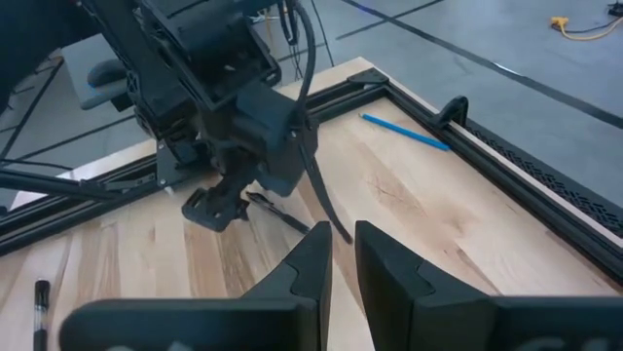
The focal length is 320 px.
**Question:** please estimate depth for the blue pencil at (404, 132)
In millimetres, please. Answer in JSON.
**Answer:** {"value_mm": 504}

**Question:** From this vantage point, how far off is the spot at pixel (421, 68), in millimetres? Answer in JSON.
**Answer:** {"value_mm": 2289}

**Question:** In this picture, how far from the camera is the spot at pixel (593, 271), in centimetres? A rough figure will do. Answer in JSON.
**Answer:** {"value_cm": 31}

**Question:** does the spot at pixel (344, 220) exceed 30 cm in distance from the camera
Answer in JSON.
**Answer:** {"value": true}

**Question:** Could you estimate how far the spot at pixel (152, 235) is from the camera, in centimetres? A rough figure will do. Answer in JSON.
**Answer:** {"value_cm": 46}

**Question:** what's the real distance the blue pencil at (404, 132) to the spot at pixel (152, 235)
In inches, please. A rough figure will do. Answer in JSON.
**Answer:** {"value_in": 16}

